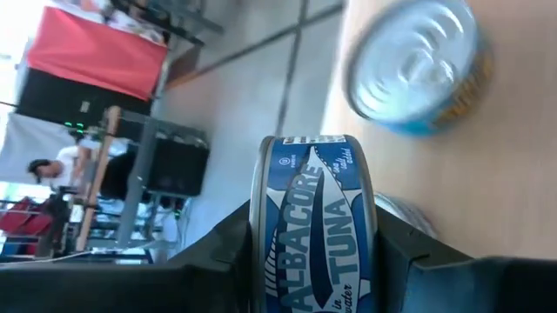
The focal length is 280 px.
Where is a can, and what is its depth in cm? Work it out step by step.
Pixel: (312, 209)
Opposite edges: (251, 224), (376, 223)
Size in pixels = √((376 − 251)² + (224 − 223)²) = 125 px
Real size ≈ 3.4 cm
Distance = focal length × real size / size in pixels = 280 × 3.4 / 125 = 7.6 cm
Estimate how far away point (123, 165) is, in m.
2.585
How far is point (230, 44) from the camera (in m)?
2.838
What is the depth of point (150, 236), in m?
2.888
